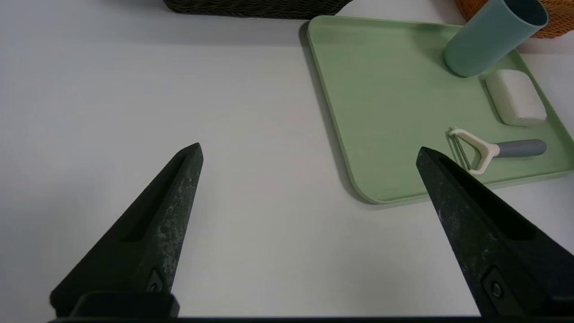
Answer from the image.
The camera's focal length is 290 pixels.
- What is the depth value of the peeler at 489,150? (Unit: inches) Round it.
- About 14 inches.
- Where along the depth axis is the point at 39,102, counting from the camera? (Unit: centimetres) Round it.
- About 27 centimetres.
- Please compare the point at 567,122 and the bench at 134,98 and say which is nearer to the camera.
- The bench at 134,98.
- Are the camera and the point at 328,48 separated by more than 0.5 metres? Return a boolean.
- False
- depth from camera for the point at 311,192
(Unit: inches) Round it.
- About 12 inches.
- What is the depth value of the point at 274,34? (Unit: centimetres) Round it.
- About 38 centimetres.
